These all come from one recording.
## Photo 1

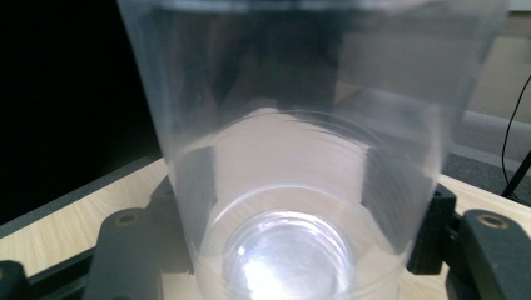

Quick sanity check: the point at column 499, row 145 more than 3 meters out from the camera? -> no
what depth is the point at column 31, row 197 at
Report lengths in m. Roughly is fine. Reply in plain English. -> Estimated at 0.5 meters.
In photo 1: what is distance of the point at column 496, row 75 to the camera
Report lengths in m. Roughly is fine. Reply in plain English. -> Its depth is about 1.3 meters.
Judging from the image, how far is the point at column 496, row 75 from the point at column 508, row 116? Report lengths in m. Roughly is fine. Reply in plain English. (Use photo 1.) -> Roughly 0.2 meters in a straight line.
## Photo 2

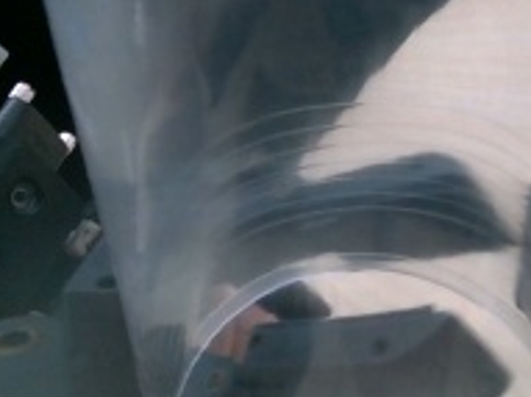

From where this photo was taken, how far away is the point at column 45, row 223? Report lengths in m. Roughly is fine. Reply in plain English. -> I'd say 0.2 meters.
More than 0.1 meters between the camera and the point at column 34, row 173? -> yes
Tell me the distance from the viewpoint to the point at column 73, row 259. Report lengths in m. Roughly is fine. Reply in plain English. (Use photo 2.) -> The depth is 0.2 meters.
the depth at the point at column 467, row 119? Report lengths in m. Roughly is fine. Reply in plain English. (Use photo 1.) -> I'd say 1.4 meters.
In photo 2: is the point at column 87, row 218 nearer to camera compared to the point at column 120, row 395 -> no
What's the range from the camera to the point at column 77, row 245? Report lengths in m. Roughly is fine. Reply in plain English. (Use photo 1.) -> The camera is 0.4 meters from the point at column 77, row 245.
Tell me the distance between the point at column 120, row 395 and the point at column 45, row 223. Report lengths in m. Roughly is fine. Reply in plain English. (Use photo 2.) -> Around 0.1 meters, point to point.
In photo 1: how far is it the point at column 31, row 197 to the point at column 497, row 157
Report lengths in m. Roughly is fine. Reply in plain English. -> Around 1.8 meters, point to point.
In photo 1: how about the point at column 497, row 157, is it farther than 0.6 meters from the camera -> yes
